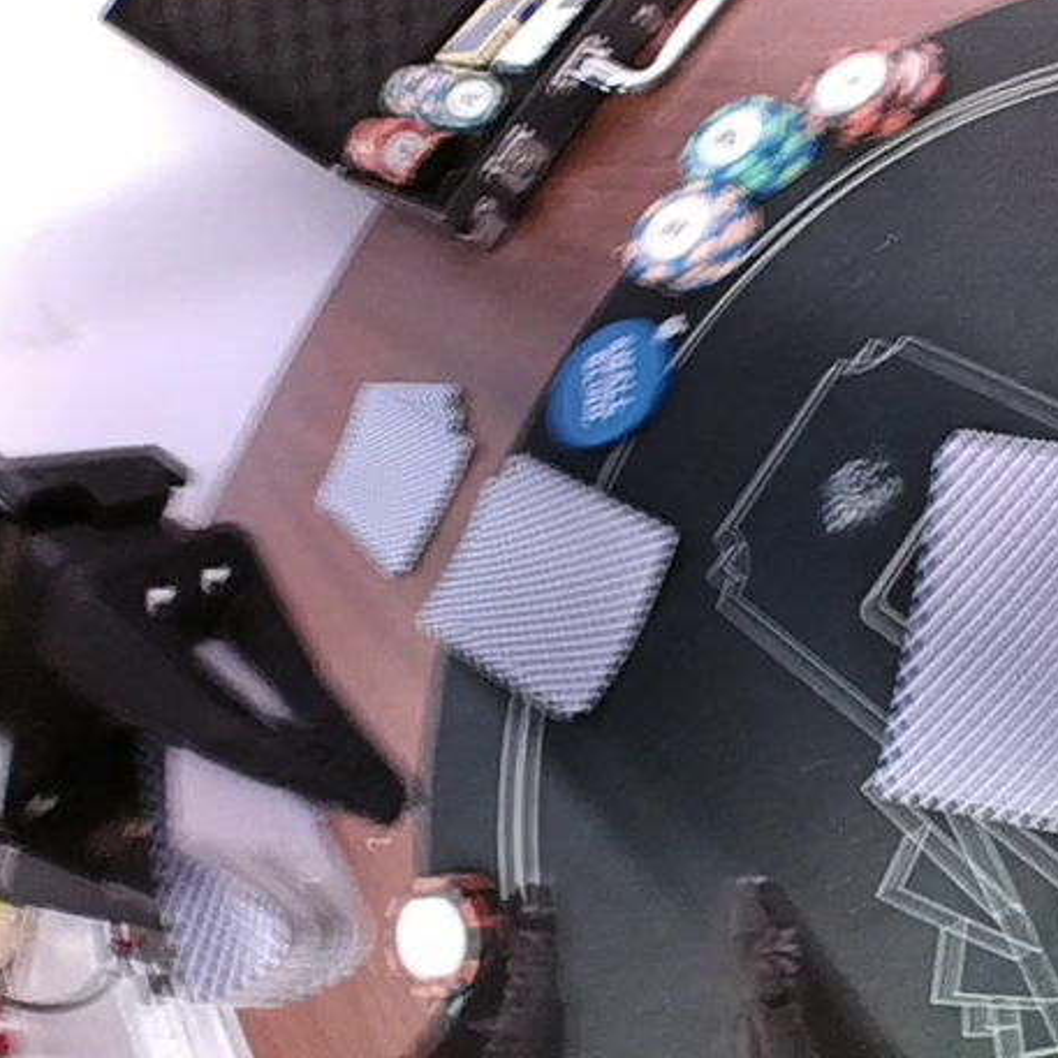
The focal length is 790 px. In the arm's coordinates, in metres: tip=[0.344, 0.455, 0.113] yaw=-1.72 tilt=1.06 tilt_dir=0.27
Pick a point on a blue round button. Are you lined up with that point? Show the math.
Blue round button: at (612, 385)
Going straight down, the gripper lands at: (894, 892)
Error right in the image ≈ -0.072 m
Error up in the image ≈ 0.166 m
Image right, in the arm's axes = (cos(yaw), sin(yaw)) = (cos(-1.72), sin(-1.72)) = (-0.149, -0.989)
Image up, in the arm's axes = (-sin(yaw), cos(yaw)) = (0.989, -0.149)
Move = error right * image right + error up * image up = -0.072 * (-0.149, -0.989) + 0.166 * (0.989, -0.149) = (0.175, 0.046) m
Target = tip + move = (0.344, 0.455) + (0.175, 0.046) = (0.519, 0.501) m
Distance to move = sqrt(0.175^2 + 0.046^2) = 0.181 m
Lined up (within 0.02 m)? 0.181 >= 0.02, so no
